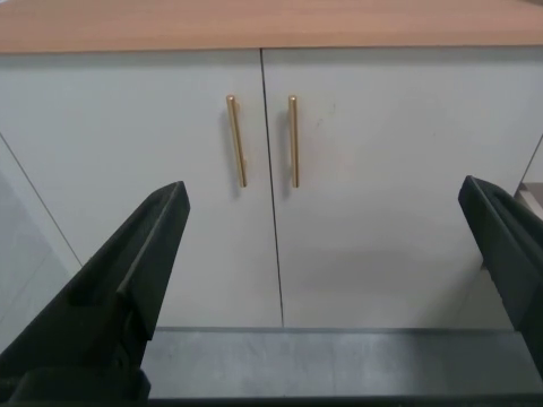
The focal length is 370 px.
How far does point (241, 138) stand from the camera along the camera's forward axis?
19.72 inches

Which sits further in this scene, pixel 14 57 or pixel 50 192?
pixel 50 192

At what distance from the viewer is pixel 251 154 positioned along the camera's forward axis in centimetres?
51.8

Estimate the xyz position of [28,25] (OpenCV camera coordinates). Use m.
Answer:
(-0.285, -0.210, 0.455)

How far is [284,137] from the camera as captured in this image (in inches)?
19.51

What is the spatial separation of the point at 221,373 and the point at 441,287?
55.6 centimetres

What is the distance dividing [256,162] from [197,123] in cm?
9.5

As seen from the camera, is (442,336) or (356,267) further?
(442,336)

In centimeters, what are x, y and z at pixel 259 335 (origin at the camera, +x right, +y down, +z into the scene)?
(-3.0, 34.3, 96.3)

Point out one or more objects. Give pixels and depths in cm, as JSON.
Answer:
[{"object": "cabinet doors", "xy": [391, 170], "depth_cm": 51.9}]

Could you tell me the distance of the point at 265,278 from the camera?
71.7 centimetres

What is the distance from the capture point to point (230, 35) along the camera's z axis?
40.1cm

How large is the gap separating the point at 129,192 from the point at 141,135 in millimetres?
116

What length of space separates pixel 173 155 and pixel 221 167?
0.222 feet

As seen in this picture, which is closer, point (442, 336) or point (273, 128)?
point (273, 128)

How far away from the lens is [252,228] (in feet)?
2.045

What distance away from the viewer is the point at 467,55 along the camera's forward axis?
39.8cm

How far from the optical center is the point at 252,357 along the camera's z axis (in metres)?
0.920
